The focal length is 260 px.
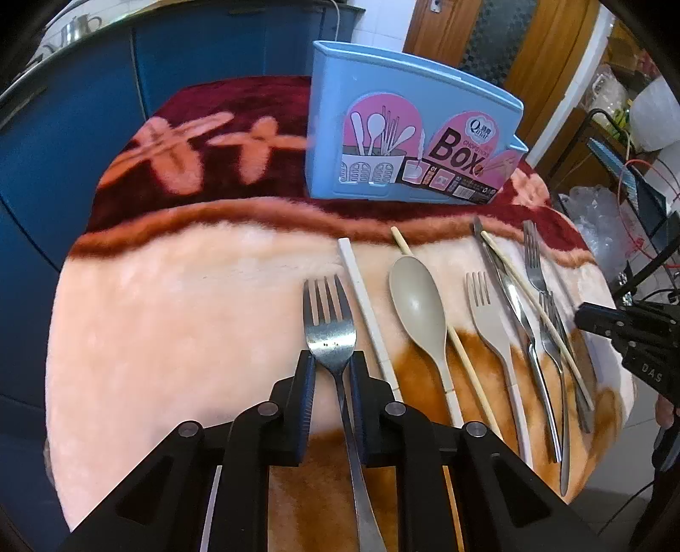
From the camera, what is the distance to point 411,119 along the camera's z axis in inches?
5.15

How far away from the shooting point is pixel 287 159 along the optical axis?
7.84 inches

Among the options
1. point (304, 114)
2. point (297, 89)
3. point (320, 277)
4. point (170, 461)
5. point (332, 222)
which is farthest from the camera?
point (297, 89)

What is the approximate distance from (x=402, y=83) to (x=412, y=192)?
0.296 feet

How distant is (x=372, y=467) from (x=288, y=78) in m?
0.471

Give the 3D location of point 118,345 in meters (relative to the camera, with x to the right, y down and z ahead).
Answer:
(-0.123, 0.031, 0.110)

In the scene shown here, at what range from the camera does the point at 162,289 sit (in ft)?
0.424

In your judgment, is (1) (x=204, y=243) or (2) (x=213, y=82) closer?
(1) (x=204, y=243)

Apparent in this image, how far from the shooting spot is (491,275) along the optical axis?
169 millimetres

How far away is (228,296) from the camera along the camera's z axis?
0.134 metres

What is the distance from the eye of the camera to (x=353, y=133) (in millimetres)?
139

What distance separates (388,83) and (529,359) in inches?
7.69

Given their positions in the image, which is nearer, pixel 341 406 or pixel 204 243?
pixel 341 406

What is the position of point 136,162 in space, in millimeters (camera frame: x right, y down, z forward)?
(-190, -123, 176)

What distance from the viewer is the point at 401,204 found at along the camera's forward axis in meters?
0.190

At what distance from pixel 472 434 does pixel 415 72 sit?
16.8 centimetres

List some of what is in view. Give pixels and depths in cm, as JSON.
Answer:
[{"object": "beige spoon", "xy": [419, 306], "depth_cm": 14.3}, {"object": "steel fork", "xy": [331, 339], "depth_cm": 12.2}, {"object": "light blue utensil box", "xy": [407, 140], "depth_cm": 14.4}, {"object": "beige fork", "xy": [488, 314], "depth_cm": 15.2}, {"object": "white chopstick", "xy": [365, 306], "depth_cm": 13.9}]

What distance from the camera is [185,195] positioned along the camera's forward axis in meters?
0.168
